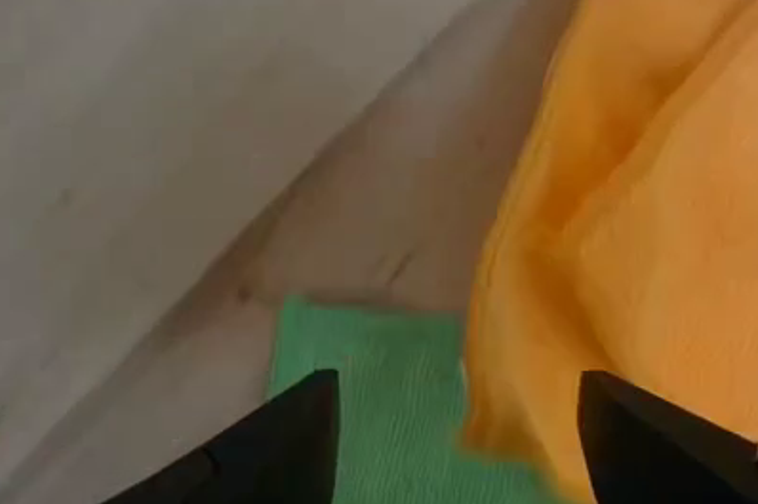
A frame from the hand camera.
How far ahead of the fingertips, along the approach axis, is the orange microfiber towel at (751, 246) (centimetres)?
4.8

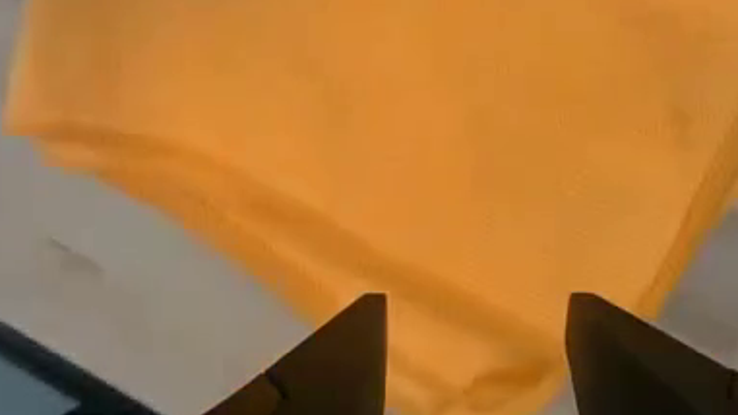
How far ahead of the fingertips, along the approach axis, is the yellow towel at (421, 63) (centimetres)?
9.5

